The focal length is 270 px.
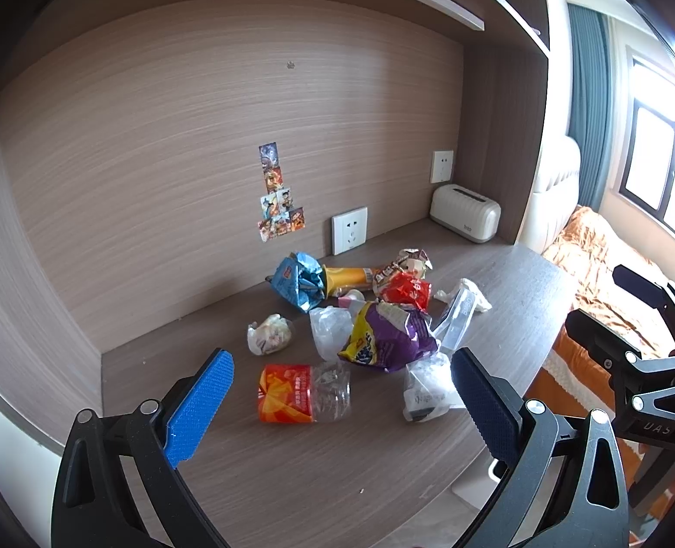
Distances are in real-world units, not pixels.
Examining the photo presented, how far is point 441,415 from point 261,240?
377 millimetres

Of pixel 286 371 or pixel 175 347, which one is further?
pixel 175 347

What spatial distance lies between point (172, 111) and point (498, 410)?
40.6 cm

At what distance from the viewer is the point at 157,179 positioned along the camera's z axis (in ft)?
0.921

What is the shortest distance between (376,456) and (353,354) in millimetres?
123

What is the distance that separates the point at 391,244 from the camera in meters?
0.573

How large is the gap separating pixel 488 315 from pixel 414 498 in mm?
316

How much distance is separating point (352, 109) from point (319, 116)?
68mm

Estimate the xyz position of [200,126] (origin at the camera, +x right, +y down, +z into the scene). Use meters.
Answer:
(-0.181, -0.196, 0.280)

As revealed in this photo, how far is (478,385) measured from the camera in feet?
0.267

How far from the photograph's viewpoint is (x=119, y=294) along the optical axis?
1.030 ft

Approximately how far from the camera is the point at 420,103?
1.516ft

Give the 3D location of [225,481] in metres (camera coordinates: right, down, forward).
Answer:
(-0.124, 0.227, 0.207)

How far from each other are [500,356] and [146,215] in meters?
0.548

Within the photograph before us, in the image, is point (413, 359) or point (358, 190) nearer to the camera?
point (413, 359)

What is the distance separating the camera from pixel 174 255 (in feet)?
1.147

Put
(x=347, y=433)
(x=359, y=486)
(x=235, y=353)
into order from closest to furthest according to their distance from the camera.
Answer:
(x=359, y=486), (x=347, y=433), (x=235, y=353)

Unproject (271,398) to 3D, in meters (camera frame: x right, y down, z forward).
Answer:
(-0.071, 0.134, 0.260)

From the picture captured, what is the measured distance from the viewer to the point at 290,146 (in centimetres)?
37.4

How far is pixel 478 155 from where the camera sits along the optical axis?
1.853ft

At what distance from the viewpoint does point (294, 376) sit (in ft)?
0.911

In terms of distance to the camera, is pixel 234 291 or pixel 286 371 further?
pixel 234 291

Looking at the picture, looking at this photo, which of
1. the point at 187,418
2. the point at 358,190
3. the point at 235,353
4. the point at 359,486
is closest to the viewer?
the point at 187,418
